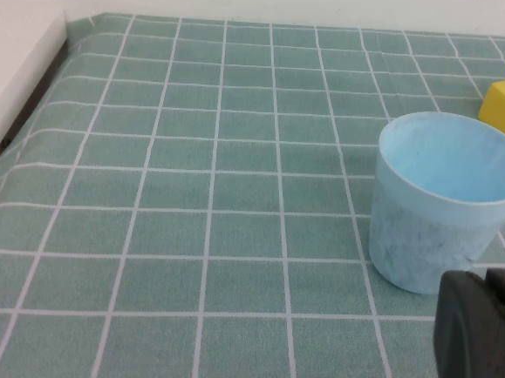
Would you say the light blue cup is wider than 4 cm? -> yes
How long is the light blue cup physically? Give it in centimetres. -> 10.4
Along the viewing direction, how far away is the light blue cup? Give it in centimetres. -> 25.2
